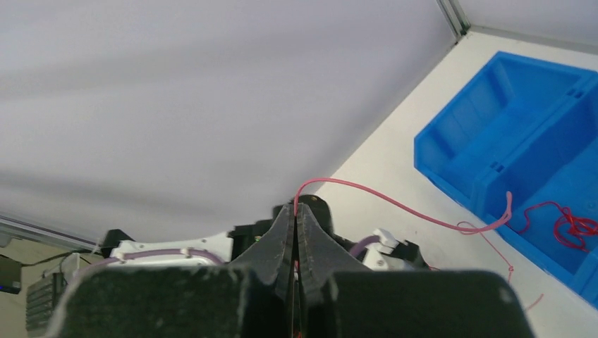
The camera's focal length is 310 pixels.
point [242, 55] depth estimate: 64.3 centimetres
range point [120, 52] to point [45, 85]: 14.8 centimetres
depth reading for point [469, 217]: 52.8 centimetres
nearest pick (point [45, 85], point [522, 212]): point [522, 212]
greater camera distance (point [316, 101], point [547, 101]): point [316, 101]
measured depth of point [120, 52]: 56.8 centimetres
